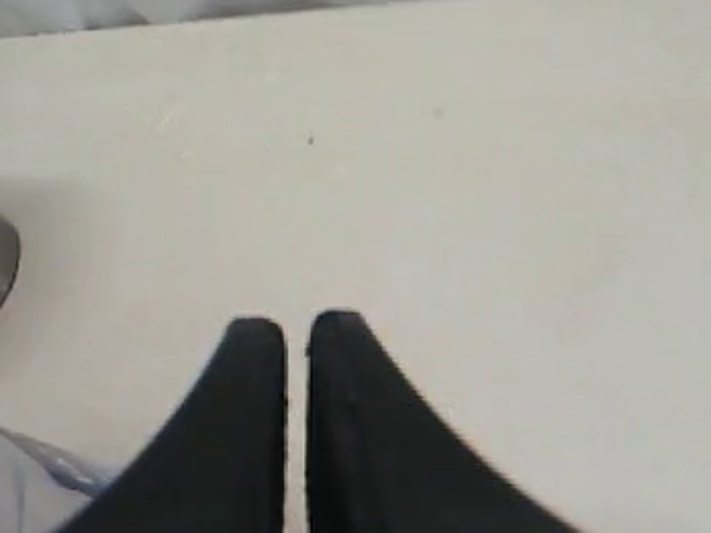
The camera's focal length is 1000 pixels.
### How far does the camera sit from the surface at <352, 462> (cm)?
8.4cm.

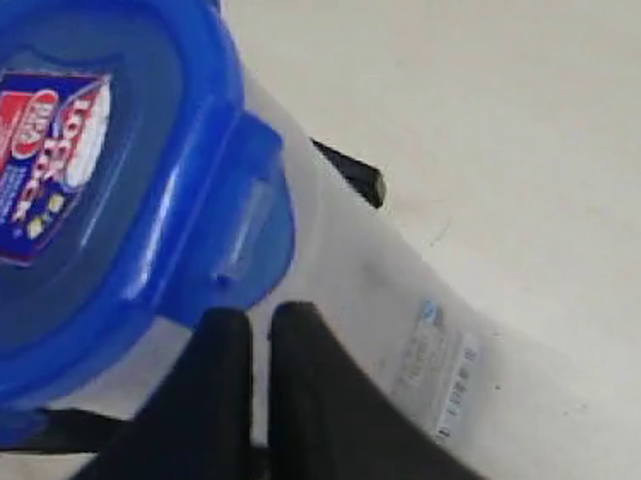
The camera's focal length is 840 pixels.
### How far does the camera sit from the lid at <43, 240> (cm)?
12.9cm.

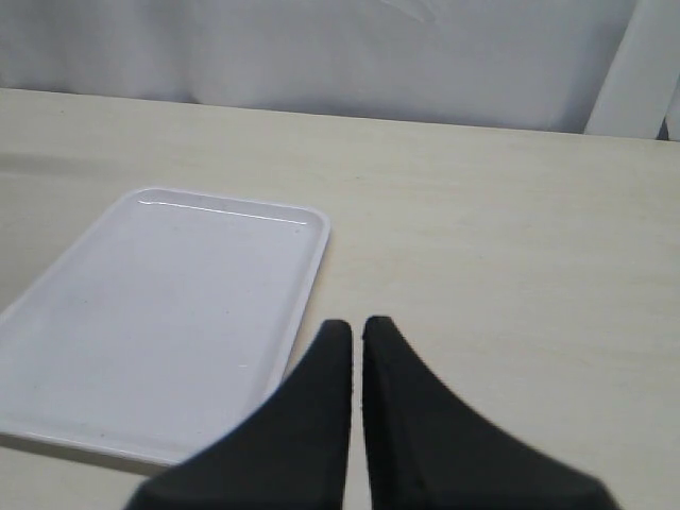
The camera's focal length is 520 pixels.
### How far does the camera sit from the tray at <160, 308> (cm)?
38.9cm.

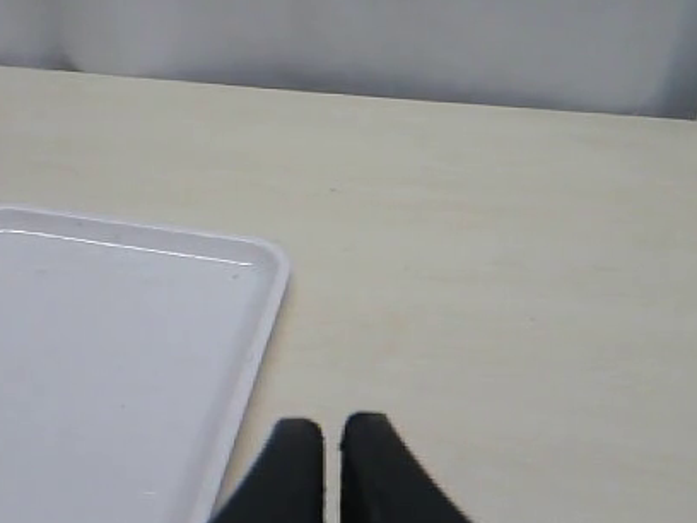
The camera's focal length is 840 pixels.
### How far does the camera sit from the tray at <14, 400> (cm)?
37.5cm.

